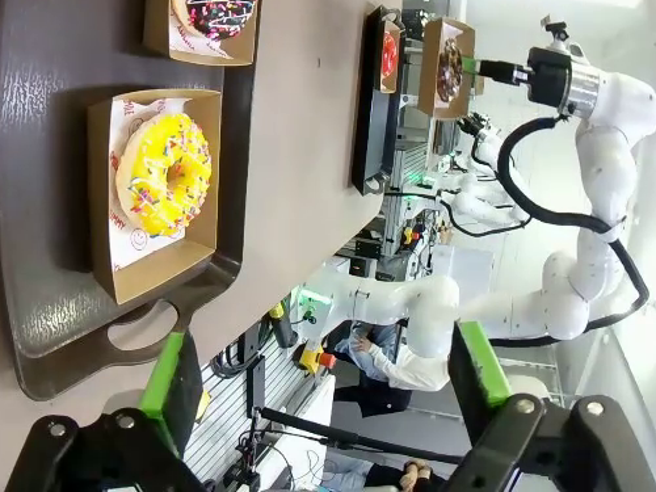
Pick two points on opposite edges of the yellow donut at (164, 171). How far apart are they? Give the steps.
True size ≈ 8.7 cm
Opposite edges: (163, 116), (163, 234)
Size in the image = 234 - 116 = 118 px
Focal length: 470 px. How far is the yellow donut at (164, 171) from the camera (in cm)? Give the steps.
Distance from the camera = focal length · true size / size in the image = 470 · 8.7 / 118 = 34.7 cm
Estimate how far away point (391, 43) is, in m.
0.94
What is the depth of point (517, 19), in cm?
438.3
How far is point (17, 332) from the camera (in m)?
0.26
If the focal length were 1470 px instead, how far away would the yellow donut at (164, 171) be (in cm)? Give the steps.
Distance from the camera = focal length · true size / size in the image = 1470 · 8.7 / 118 = 108.4 cm
